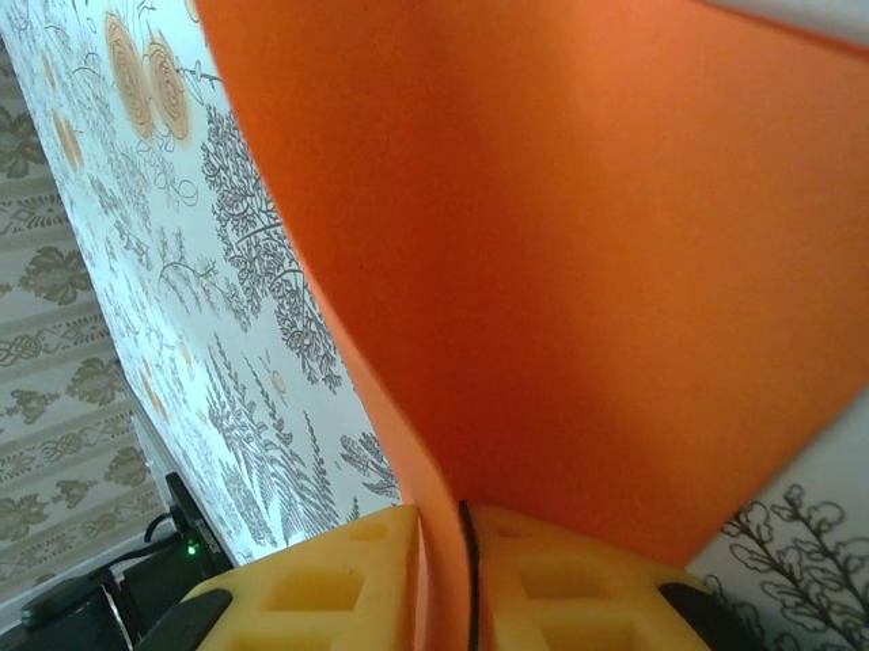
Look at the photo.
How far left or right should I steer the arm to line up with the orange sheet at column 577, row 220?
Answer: Right by 0.015 metres.
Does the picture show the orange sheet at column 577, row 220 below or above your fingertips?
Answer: Above.
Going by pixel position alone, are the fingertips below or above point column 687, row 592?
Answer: Above.
